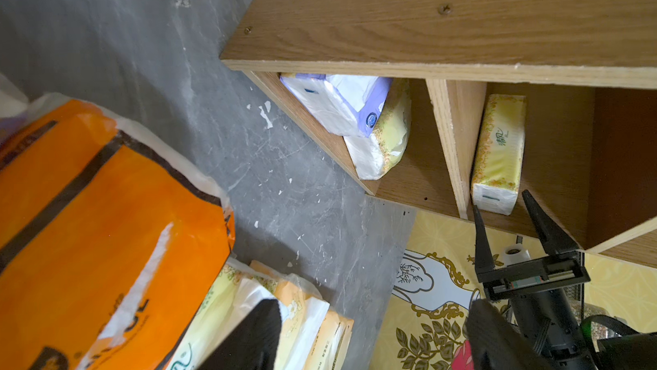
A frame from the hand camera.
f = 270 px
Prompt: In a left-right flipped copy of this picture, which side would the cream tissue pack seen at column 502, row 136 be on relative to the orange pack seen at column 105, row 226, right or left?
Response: Left

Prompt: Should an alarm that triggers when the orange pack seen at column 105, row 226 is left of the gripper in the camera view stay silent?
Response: No

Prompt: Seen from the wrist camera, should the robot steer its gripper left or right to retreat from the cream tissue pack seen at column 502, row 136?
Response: Left

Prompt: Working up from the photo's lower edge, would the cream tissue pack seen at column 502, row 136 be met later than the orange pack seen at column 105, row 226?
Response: Yes

